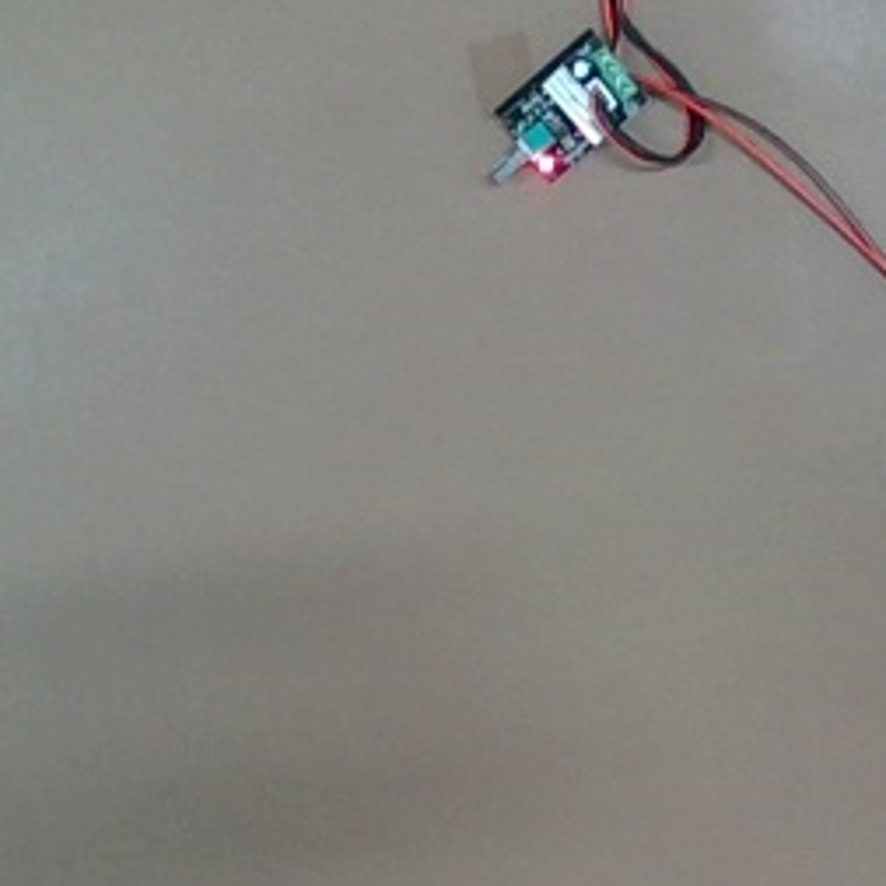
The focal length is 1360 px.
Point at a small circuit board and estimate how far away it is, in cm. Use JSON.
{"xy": [583, 92], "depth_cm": 51.2}
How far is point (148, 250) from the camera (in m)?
0.54
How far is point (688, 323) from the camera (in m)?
0.54
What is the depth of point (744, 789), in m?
0.58
